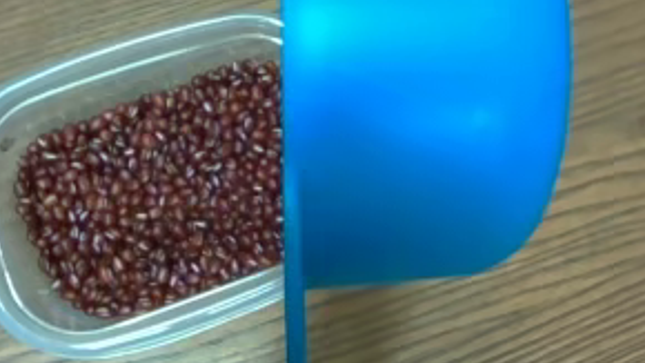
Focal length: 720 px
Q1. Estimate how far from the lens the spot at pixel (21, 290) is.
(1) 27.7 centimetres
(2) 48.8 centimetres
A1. 1

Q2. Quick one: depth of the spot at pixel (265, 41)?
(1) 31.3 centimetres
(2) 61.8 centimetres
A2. 1

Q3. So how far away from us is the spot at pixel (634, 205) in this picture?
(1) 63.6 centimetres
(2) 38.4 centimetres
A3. 2

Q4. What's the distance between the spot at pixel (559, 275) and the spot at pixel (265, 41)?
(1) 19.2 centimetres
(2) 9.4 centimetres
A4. 1

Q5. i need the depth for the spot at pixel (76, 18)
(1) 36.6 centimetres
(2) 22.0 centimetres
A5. 1

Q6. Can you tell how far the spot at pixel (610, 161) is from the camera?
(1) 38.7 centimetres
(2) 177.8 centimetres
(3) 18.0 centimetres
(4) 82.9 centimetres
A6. 1

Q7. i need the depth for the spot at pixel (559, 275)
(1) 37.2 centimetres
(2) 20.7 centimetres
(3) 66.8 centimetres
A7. 1

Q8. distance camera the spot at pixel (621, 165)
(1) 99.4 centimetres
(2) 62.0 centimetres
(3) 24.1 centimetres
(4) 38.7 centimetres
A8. 4

